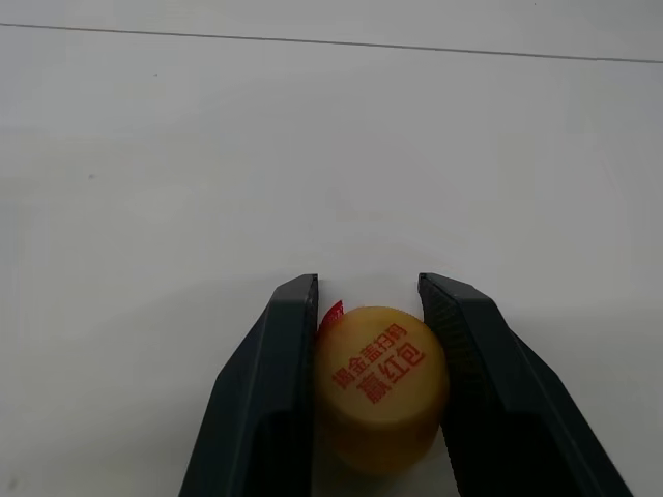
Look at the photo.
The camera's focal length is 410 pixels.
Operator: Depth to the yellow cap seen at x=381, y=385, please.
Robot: Approx. 74 mm
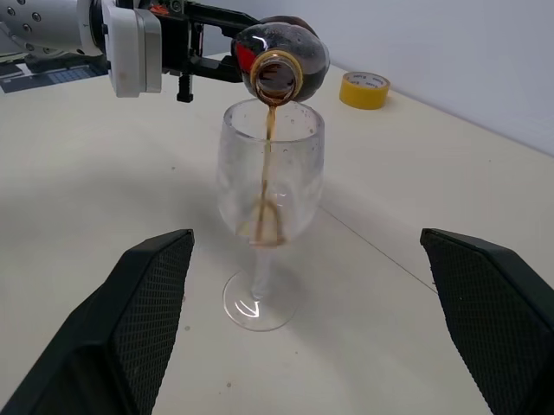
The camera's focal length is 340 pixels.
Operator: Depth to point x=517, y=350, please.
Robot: Approx. 64 mm
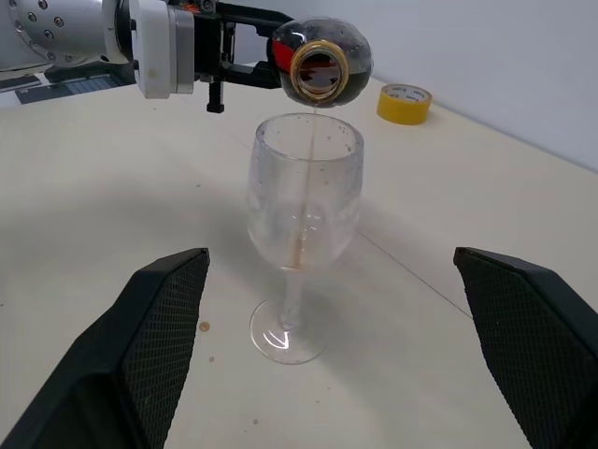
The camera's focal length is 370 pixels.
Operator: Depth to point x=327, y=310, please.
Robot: Approx. 322 mm
